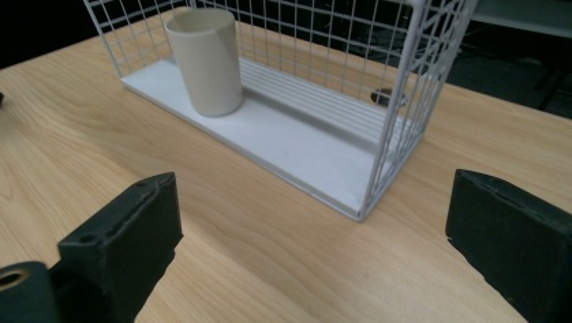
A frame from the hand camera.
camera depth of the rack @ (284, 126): 342 mm.
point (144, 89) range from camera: 414 mm.
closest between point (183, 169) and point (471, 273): Point (471, 273).
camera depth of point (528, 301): 65 mm.
